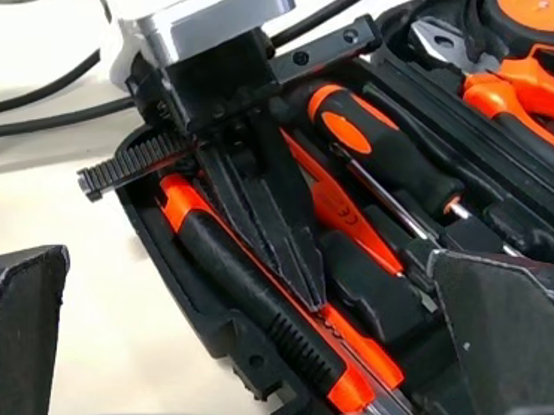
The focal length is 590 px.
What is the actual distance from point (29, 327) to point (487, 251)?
195 mm

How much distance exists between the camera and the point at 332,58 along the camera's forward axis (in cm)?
27.0

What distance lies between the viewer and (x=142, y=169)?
0.23m

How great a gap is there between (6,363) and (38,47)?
1.036ft

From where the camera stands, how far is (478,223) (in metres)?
0.24

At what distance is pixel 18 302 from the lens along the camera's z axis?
0.07 metres

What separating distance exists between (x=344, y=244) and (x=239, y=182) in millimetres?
51

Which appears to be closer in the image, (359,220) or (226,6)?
(226,6)

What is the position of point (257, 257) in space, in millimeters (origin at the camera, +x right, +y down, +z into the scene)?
(-7, 18, 219)

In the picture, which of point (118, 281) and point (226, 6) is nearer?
point (226, 6)

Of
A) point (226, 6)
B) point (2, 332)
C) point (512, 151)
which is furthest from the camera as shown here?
point (512, 151)

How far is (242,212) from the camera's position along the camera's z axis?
21.5 centimetres

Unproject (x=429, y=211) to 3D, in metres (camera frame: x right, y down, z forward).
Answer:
(0.062, 0.002, 0.250)

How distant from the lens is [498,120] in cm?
27.5

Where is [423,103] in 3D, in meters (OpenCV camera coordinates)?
(0.065, -0.047, 0.279)

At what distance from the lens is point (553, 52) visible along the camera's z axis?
0.31 meters

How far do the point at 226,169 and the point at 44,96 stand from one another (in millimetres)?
152

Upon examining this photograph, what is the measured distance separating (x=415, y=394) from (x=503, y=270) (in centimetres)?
13.1

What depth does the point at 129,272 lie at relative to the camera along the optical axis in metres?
0.25

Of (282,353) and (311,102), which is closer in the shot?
(282,353)

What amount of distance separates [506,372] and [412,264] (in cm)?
14.9

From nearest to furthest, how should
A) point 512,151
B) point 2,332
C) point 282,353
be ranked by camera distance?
point 2,332, point 282,353, point 512,151

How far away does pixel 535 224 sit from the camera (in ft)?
0.80
